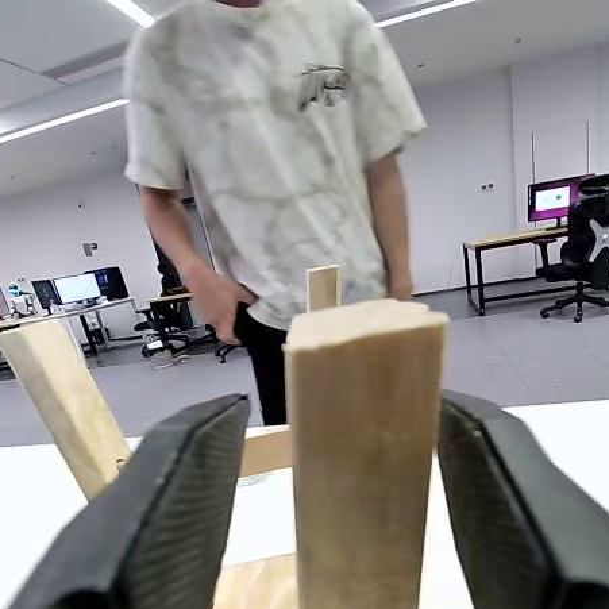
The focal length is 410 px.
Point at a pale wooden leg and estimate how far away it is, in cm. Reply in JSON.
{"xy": [363, 361], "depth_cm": 7.7}
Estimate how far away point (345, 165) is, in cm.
78.1
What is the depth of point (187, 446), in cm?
7.2
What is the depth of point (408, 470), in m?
0.084
